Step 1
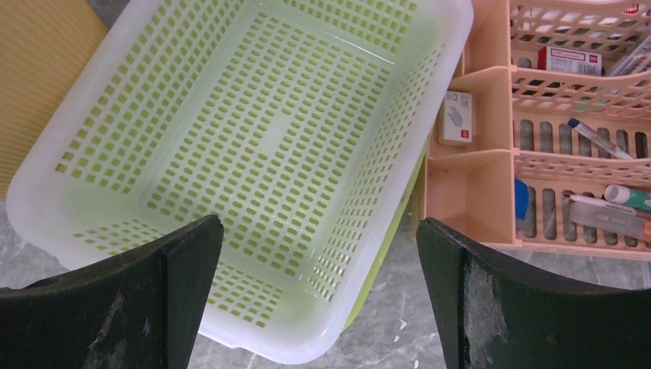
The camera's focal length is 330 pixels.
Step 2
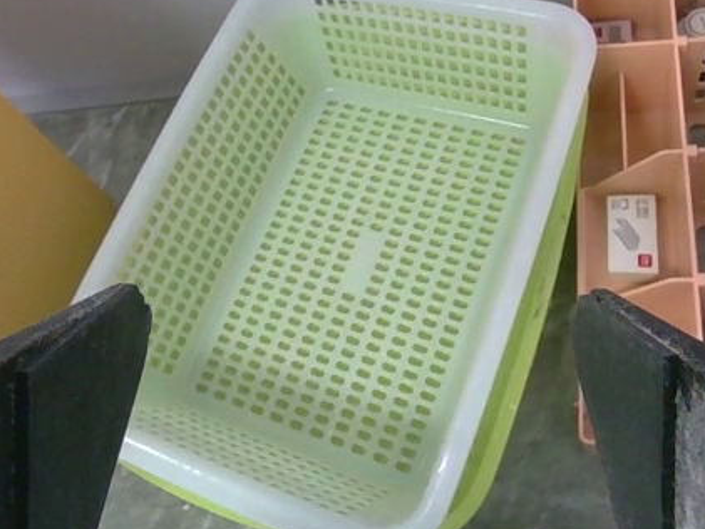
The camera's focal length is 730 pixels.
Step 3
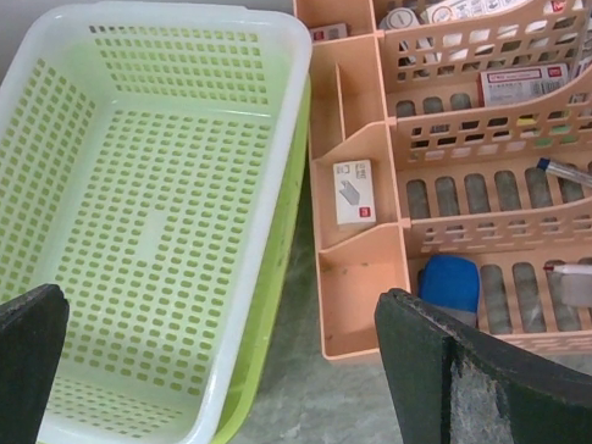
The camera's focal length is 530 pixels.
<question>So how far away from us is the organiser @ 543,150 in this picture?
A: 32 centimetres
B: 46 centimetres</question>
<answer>B: 46 centimetres</answer>
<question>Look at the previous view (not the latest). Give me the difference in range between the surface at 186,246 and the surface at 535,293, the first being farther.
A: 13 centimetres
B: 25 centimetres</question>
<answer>A: 13 centimetres</answer>
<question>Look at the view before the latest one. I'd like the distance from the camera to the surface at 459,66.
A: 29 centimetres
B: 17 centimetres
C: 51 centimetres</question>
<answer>C: 51 centimetres</answer>
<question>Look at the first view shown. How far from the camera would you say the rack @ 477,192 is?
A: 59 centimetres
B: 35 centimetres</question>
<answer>B: 35 centimetres</answer>
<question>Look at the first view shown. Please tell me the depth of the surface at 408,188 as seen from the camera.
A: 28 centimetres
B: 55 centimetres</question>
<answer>A: 28 centimetres</answer>
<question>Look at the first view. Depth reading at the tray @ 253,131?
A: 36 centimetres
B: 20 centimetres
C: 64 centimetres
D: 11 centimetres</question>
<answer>A: 36 centimetres</answer>
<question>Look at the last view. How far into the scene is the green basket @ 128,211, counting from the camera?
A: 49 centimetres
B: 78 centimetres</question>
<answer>A: 49 centimetres</answer>
